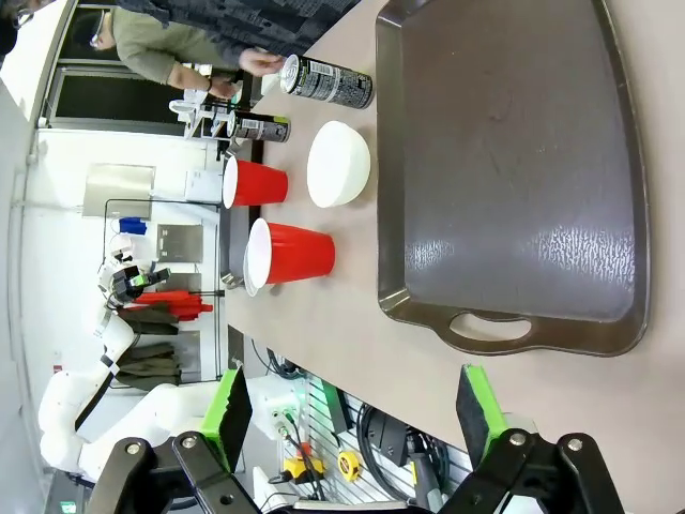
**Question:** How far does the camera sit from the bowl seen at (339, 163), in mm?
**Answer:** 477 mm

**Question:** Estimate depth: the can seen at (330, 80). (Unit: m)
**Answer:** 0.450 m

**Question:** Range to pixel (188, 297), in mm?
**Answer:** 4164 mm

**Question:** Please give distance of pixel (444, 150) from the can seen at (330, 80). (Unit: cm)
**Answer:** 18.2 cm

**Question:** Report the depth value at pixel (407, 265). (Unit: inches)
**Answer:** 16.8 in

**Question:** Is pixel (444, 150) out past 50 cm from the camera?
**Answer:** no

